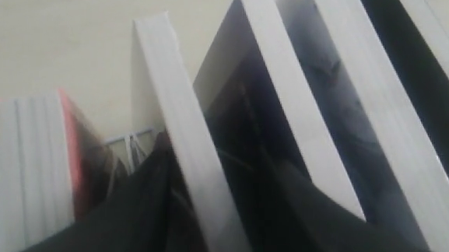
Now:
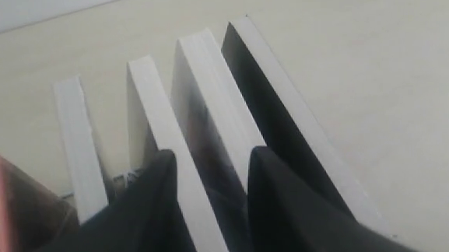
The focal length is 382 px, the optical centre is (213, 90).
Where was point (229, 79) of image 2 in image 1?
[366, 24]
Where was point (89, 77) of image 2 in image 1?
[126, 12]
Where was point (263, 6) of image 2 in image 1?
out of view
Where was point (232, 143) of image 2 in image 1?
[374, 108]
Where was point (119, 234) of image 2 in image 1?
on the gripper
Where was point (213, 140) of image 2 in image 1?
[339, 101]
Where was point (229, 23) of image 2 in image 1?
out of view
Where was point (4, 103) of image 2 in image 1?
[31, 32]
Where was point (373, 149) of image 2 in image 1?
hidden
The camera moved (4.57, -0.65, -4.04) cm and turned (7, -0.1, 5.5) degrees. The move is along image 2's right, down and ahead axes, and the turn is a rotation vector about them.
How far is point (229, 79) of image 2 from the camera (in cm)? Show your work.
In image 1: (366, 24)
Lens distortion: small
With the camera's turn undone = (366, 24) rotated by (-7, 0.1, -5.5) degrees = (360, 57)
Disparity in x = 360 - 229 = 131 px
Pixels from centre = 360 - 213 = 147 px
Depth = (focal length * move right - pixels from centre * move ahead) / disparity = (382 * 4.57 - 147 * (-4.04)) / 131 = (1745.74 - (-593.88)) / 131 = 2339.62 / 131 = 17.9 cm
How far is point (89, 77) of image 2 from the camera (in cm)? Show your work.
In image 1: (126, 12)
Lens distortion: small
With the camera's turn undone = (126, 12) rotated by (-7, 0.1, -5.5) degrees = (123, 68)
Disparity in x = 123 - 89 = 34 px
Pixels from centre = 123 - 213 = -90 px
Depth = (focal length * move right - pixels from centre * move ahead) / disparity = (382 * 4.57 - (-90) * (-4.04)) / 34 = (1745.74 - 363.6) / 34 = 1382.14 / 34 = 40.7 cm
